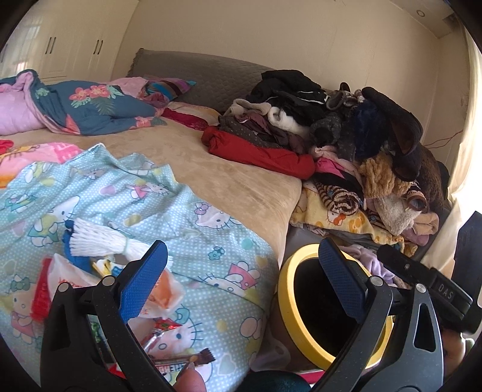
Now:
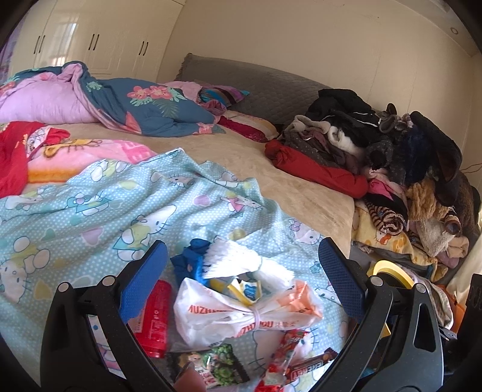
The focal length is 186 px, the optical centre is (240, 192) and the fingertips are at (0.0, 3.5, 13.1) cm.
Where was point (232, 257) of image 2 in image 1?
[86, 236]
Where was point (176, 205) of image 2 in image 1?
[80, 196]
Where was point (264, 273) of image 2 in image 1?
[131, 256]
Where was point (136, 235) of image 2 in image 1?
[44, 223]
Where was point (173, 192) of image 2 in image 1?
[84, 184]
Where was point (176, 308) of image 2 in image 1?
[48, 280]
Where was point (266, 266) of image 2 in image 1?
[132, 248]
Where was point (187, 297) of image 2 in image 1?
[54, 271]
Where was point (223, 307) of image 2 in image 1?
[85, 284]
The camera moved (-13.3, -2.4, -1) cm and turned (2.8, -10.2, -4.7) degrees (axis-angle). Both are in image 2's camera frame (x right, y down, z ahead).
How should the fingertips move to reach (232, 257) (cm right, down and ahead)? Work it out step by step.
Same point in image 1: (86, 236)
Lens distortion: too large to triangulate
Depth by eye ≈ 17.6 cm
Right of the camera ≈ -0.8 cm
Down from the camera ≈ 6.5 cm
From the fingertips = (right, down, depth) - fingertips = (-0.8, 6.5, 17.6) - (0.0, 3.5, 13.1) = (-0.8, 3.0, 4.5) cm
If I closed now, would that point be between the fingertips? no
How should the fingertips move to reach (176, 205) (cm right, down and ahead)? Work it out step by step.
Same point in image 1: (80, 196)
Lens distortion: too large to triangulate
Depth by eye ≈ 30.0 cm
Right of the camera ≈ -10.7 cm
Down from the camera ≈ 2.3 cm
From the fingertips = (right, down, depth) - fingertips = (-10.7, 2.3, 30.0) - (0.0, 3.5, 13.1) = (-10.7, -1.2, 16.9) cm
If I closed now, would that point be between the fingertips? no
